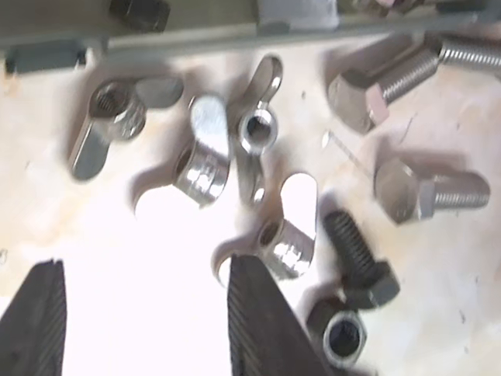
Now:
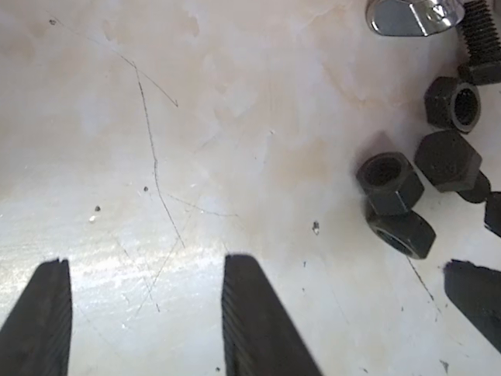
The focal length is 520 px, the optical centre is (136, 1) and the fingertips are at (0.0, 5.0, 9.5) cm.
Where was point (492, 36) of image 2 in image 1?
[362, 250]
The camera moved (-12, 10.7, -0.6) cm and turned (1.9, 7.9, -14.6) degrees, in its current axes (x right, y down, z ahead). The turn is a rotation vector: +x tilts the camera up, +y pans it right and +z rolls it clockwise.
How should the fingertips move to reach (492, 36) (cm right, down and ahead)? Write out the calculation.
Same point in image 1: (362, 250)
Lens distortion: small
With the camera's turn undone = (362, 250) rotated by (-1.9, -7.9, 14.6) degrees = (216, 300)
Disparity in x = 216 - 492 = -276 px
Pixels from centre = 216 - 136 = 80 px
Depth = (focal length * move right - pixels from centre * move ahead) / disparity = (520 * (-12) - 80 * (-0.6)) / (-276) = (-6240 - (-48)) / (-276) = -6192 / (-276) = 22.4 cm
Right of the camera = (x - centre x) * depth / focal length = (492 - 136) * 22.4 / 520 = 15.3 cm
Down from the camera = (y - centre y) * depth / focal length = (36 - 1) * 22.4 / 520 = 1.5 cm
From the fingertips = (right, down, depth) - fingertips = (15.3, 1.5, 22.4) - (0.0, 5.0, 9.5) = (15.3, -3.5, 12.9) cm
Between the fingers? no
